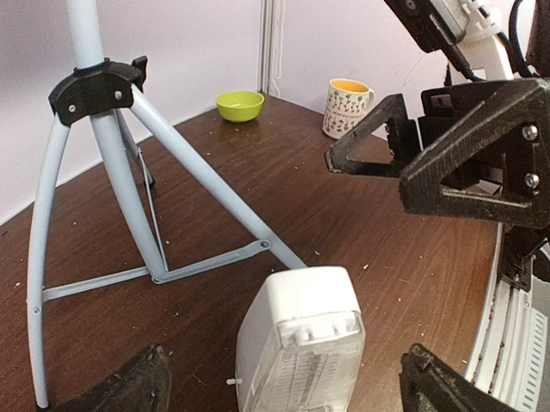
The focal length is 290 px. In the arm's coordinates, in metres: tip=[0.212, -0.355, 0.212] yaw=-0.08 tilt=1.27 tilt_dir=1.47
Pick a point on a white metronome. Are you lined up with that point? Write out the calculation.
White metronome: pixel (301, 341)
Spot straight below the gripper: (279, 390)
Offset right in the image ≈ 0.006 m
Offset up in the image ≈ 0.013 m
Image right, in the arm's axes = (cos(yaw), sin(yaw)) = (cos(-0.08), sin(-0.08)) = (0.997, -0.080)
Image up, in the arm's axes = (-sin(yaw), cos(yaw)) = (0.080, 0.997)
Move = offset right · image right + offset up · image up = 0.006 · (0.997, -0.080) + 0.013 · (0.080, 0.997) = (0.007, 0.012) m
Target = tip + move = (0.212, -0.355) + (0.007, 0.012) = (0.219, -0.343) m
Length of the move = √(0.007² + 0.012²) = 0.014 m
Lined up (within 0.02 m)? 0.014 < 0.02, so yes
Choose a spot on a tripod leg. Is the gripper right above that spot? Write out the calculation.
Tripod leg: pixel (60, 132)
Spot straight below the gripper: (279, 390)
Offset right in the image ≈ -0.143 m
Offset up in the image ≈ 0.102 m
Image right, in the arm's axes = (cos(yaw), sin(yaw)) = (cos(-0.08), sin(-0.08)) = (0.997, -0.080)
Image up, in the arm's axes = (-sin(yaw), cos(yaw)) = (0.080, 0.997)
Move = offset right · image right + offset up · image up = -0.143 · (0.997, -0.080) + 0.102 · (0.080, 0.997) = (-0.134, 0.113) m
Target = tip + move = (0.212, -0.355) + (-0.134, 0.113) = (0.078, -0.242) m
Length of the move = √((-0.134)² + 0.113²) = 0.175 m
Lined up (within 0.02 m)? 0.175 ≥ 0.02, so no
